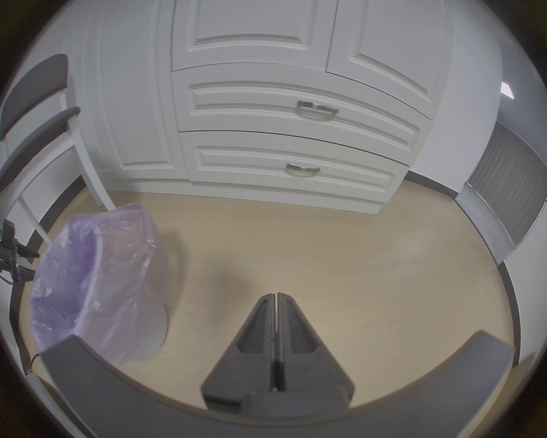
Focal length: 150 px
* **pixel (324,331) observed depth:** 28.0 cm
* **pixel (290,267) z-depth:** 39.3 cm
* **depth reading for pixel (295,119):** 34.5 cm
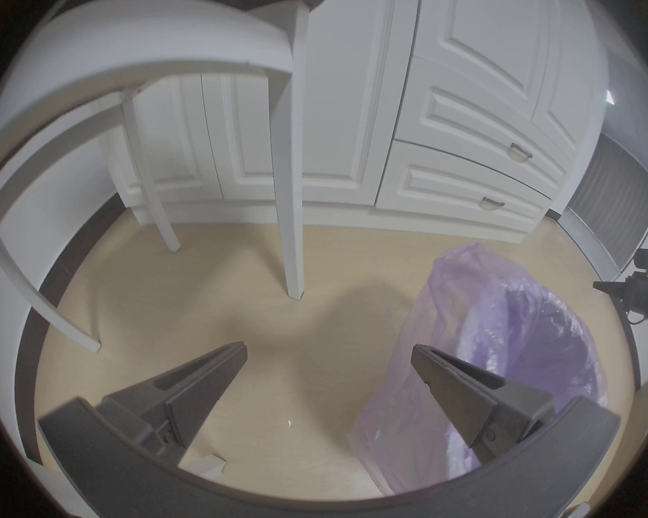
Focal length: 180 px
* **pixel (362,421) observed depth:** 21.8 cm
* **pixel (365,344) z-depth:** 30.7 cm
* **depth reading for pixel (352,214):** 49.3 cm
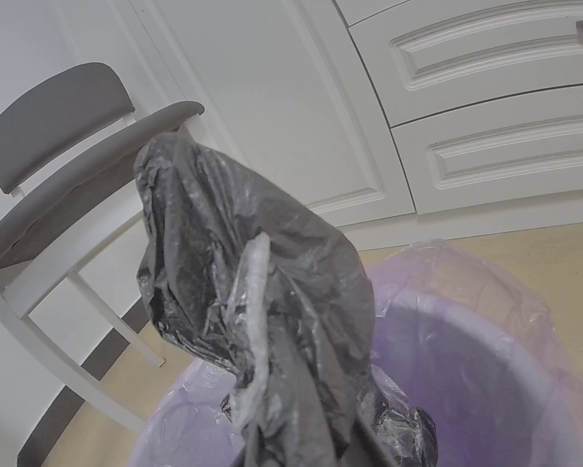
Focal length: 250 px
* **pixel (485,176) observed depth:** 36.7 cm
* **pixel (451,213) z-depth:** 44.3 cm
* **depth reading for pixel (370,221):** 54.5 cm
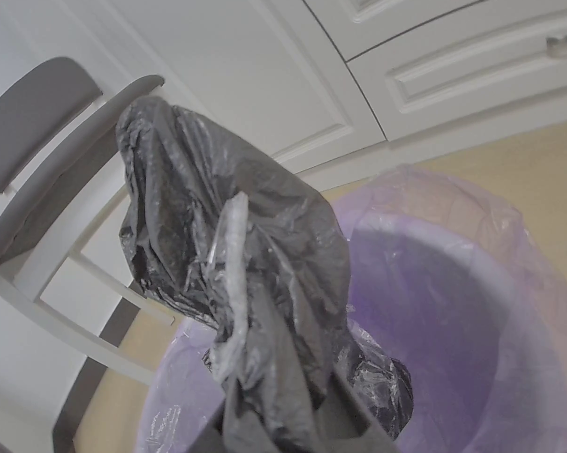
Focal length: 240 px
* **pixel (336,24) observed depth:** 32.2 cm
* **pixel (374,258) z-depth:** 13.1 cm
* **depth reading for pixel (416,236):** 10.7 cm
